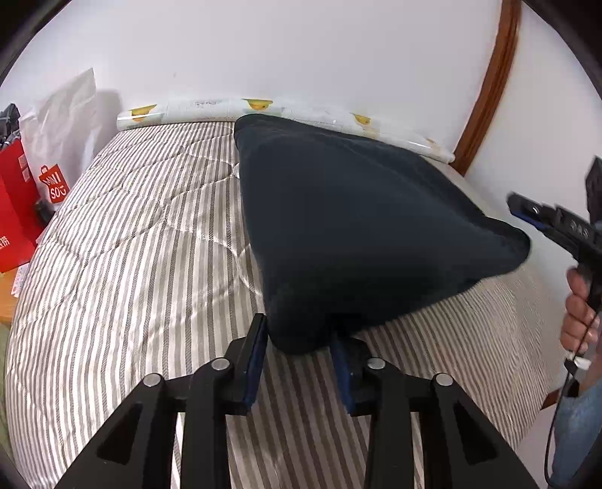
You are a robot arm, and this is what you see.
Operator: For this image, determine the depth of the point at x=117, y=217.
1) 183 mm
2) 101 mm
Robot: 1
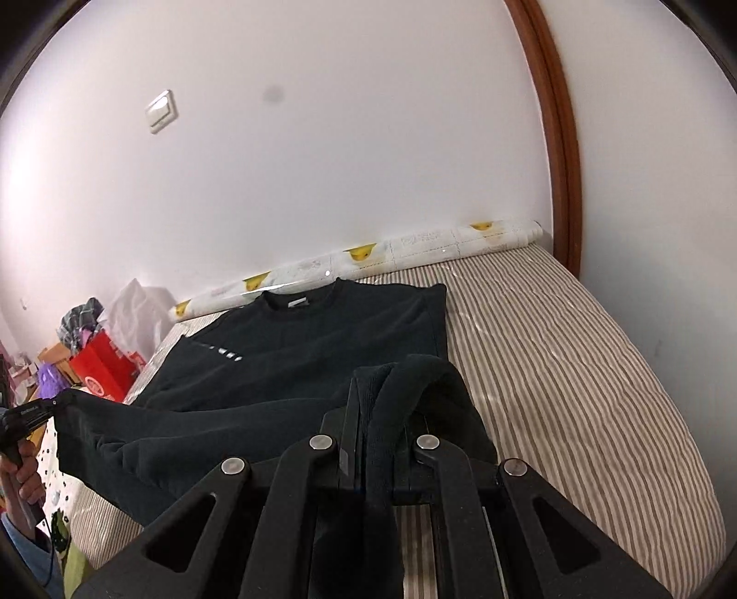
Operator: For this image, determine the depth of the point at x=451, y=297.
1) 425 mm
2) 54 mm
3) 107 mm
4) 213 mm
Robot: 1
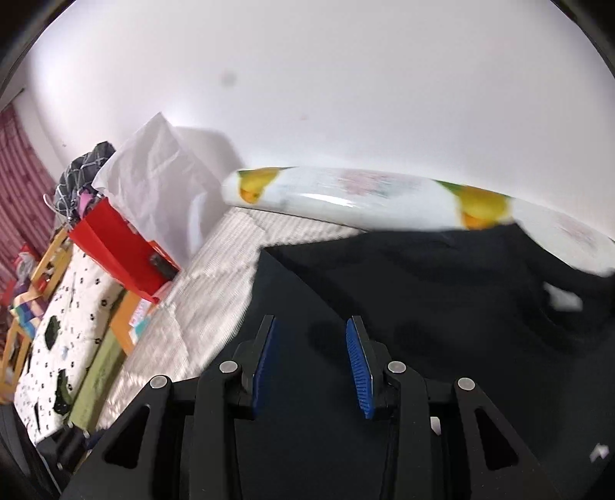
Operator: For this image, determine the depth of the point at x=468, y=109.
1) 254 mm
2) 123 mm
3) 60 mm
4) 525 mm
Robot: 2
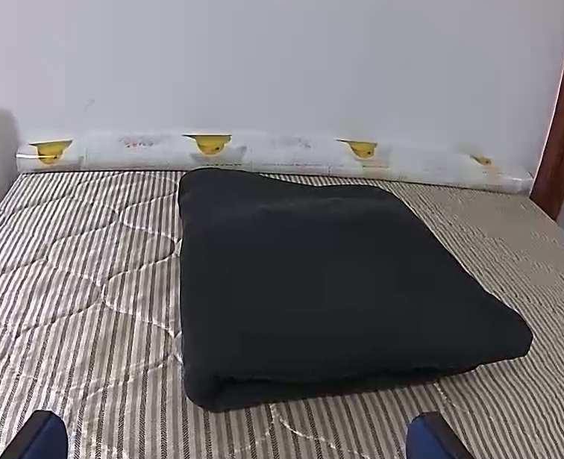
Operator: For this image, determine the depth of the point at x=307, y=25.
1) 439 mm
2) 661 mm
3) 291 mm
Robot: 2
